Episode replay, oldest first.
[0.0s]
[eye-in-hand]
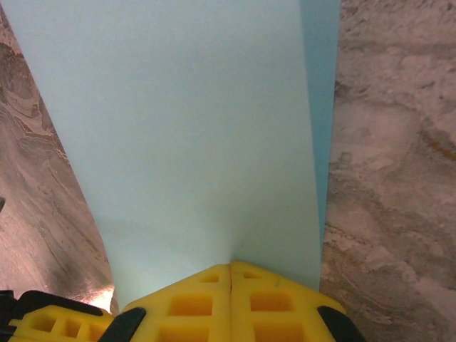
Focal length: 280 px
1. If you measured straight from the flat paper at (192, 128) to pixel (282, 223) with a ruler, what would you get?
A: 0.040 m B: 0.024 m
A
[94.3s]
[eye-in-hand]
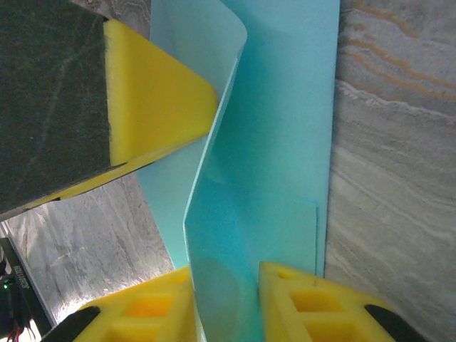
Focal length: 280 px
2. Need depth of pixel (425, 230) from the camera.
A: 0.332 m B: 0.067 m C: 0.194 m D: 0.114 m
B
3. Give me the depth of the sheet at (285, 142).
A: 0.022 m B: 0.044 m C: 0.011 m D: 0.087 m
D
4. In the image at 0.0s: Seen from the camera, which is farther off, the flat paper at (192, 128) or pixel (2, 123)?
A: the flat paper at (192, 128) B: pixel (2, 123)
B
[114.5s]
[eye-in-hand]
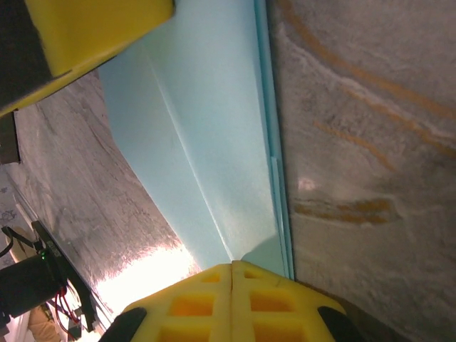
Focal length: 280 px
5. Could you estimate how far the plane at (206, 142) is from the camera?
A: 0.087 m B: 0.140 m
A
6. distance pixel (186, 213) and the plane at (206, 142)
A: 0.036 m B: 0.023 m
A
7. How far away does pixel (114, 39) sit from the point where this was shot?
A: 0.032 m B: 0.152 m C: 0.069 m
C
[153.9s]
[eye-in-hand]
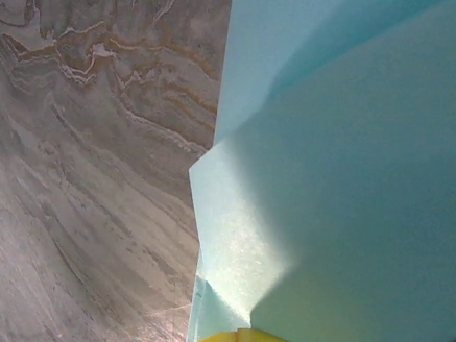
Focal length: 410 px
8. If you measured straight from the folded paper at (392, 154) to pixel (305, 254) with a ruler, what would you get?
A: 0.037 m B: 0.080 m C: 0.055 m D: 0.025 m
D
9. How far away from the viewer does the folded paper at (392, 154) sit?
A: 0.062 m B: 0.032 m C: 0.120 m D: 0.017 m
A
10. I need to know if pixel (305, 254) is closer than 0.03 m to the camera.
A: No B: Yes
A
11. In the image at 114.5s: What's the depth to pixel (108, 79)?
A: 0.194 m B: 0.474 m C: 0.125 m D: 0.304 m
C
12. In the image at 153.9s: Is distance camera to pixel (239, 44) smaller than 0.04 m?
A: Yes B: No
B
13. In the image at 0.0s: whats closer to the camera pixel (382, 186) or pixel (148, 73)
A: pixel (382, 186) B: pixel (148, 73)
A
